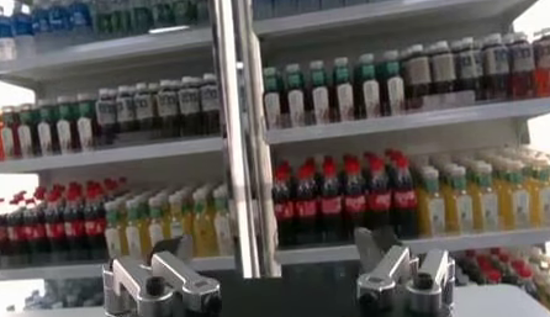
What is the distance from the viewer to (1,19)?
137.2 cm

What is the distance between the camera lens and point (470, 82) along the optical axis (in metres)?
1.178

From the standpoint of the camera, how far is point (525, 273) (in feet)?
3.737

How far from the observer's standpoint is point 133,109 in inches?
51.67

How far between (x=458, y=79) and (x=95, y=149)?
1.151 m

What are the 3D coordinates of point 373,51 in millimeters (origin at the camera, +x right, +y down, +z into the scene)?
(356, -390, 1489)

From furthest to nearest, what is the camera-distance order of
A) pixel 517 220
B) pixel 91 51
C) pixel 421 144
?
pixel 421 144
pixel 91 51
pixel 517 220

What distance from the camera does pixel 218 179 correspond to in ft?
5.075

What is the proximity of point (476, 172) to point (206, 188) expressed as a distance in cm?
82.0

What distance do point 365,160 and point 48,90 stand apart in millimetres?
1328

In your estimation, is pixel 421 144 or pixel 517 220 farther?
pixel 421 144

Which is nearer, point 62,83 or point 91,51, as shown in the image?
point 91,51

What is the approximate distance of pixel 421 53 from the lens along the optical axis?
3.929 feet

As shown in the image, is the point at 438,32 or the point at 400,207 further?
the point at 438,32

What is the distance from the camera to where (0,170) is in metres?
1.367

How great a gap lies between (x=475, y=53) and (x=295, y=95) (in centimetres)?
52.4

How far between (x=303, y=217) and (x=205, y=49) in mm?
647

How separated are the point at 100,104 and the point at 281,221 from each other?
69.7cm

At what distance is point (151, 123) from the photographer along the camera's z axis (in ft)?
4.311

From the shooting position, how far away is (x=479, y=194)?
3.736ft

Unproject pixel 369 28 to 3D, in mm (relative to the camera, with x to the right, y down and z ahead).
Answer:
(313, -431, 1361)

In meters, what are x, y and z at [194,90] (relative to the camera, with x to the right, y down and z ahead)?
(-0.256, -0.214, 1.285)

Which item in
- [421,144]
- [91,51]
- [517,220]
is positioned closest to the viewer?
[517,220]
